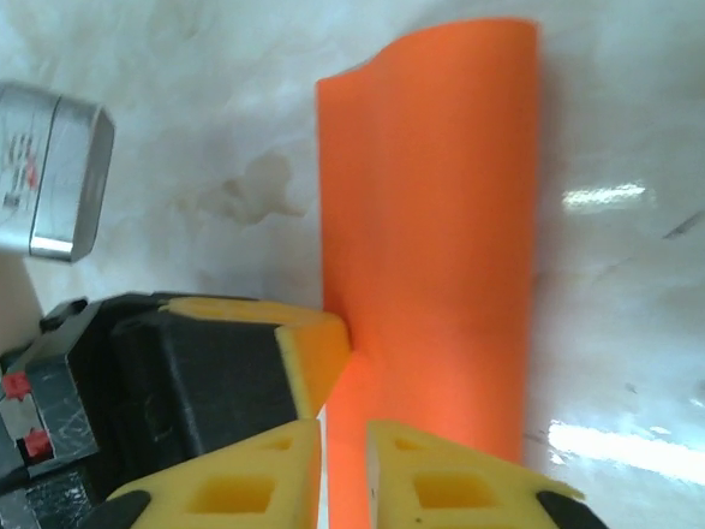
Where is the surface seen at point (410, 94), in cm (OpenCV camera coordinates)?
(1.5, -4.4, 12.1)

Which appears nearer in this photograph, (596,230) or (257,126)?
(596,230)

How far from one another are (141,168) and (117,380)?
0.143 metres

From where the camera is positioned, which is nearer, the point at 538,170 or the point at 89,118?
the point at 89,118

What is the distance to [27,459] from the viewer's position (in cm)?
10.4

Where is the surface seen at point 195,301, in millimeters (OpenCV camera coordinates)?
(-55, 13, 165)

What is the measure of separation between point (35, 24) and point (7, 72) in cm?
5.2

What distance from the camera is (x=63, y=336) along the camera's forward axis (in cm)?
12.2

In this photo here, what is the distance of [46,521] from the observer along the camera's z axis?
3.95 inches

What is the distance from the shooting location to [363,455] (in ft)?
0.593

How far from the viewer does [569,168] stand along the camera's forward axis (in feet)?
0.419

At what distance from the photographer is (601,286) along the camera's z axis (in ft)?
0.420

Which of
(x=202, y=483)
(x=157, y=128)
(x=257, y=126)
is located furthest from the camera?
(x=157, y=128)

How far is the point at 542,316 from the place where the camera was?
13.8 centimetres

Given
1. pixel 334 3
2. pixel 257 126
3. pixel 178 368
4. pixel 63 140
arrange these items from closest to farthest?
pixel 63 140, pixel 178 368, pixel 334 3, pixel 257 126

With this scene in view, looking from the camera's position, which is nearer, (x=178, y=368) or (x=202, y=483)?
(x=202, y=483)

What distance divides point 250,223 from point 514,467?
5.99 inches

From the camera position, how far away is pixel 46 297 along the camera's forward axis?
32.5cm

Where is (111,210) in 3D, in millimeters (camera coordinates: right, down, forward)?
(-135, -30, 259)

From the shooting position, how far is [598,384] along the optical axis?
132 millimetres

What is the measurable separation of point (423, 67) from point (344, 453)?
0.143 meters

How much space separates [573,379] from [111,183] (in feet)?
0.792

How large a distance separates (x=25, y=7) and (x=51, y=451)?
291 mm
